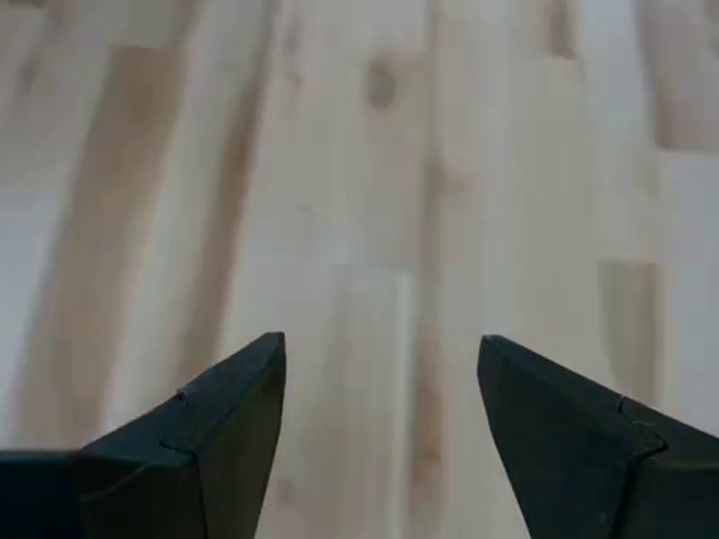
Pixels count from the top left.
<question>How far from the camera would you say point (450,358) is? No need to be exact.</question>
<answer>22 centimeters</answer>
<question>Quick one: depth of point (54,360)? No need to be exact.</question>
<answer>20 centimeters</answer>
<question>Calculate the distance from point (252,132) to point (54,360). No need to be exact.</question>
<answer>14 centimeters</answer>
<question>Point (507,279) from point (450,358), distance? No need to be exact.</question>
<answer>5 centimeters</answer>
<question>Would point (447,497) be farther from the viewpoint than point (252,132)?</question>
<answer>No</answer>
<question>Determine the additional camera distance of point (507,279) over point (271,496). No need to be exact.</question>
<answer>4 centimeters</answer>
